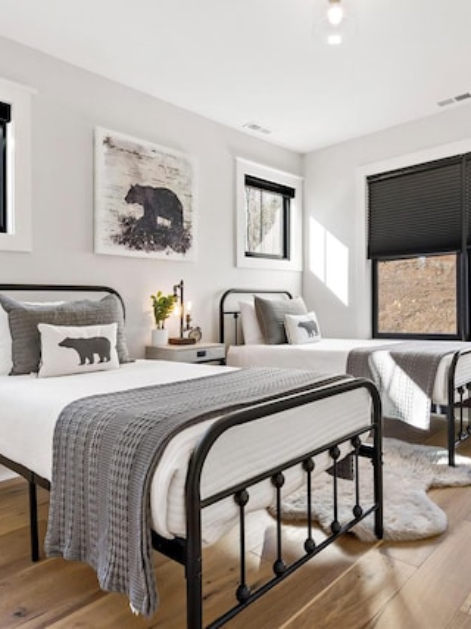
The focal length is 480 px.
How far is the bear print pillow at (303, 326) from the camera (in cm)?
391.2
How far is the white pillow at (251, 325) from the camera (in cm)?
399.8
